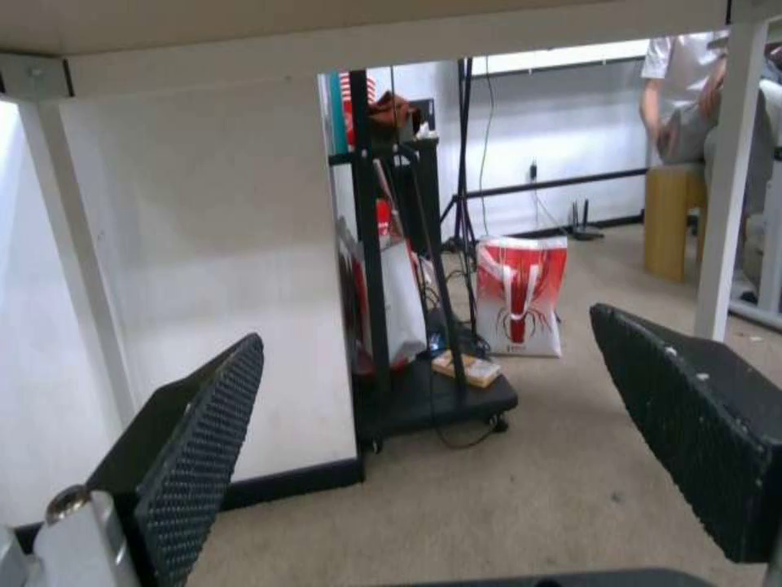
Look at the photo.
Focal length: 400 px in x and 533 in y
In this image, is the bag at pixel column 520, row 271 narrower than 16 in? yes
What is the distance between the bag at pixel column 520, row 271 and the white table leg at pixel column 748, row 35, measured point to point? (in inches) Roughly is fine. about 28 in
